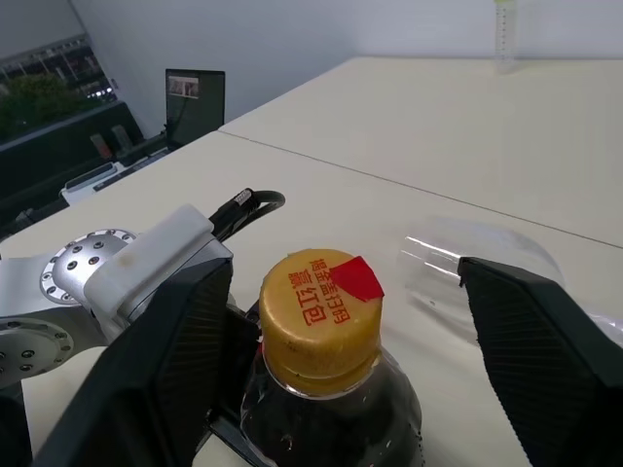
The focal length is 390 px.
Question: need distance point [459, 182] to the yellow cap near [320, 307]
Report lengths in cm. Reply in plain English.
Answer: approx 33.5 cm

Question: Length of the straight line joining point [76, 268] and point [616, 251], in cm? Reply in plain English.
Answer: Straight line: 34.8 cm.

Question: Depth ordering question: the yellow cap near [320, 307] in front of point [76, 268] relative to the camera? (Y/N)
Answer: Y

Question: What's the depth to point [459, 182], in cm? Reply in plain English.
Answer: Approximately 37.9 cm.

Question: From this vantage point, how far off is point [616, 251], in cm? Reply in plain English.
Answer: I'd estimate 26.7 cm.

